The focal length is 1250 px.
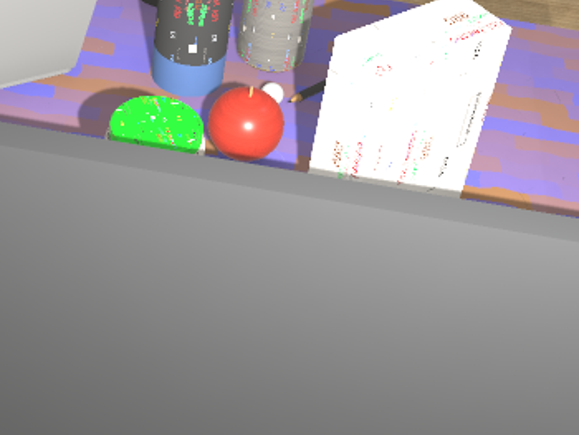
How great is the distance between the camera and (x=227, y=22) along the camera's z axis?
1246mm

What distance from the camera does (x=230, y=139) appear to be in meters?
1.179

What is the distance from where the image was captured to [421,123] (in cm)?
109.0

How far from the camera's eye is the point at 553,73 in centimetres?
141.0

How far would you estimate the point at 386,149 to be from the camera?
108.0 centimetres

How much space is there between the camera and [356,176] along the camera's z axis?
3.574ft

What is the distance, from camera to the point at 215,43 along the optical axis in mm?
1249

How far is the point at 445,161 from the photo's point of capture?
116.2cm

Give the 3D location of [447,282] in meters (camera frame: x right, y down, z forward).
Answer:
(0.090, 0.036, 0.726)

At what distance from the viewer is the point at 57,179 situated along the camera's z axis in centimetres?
70.0
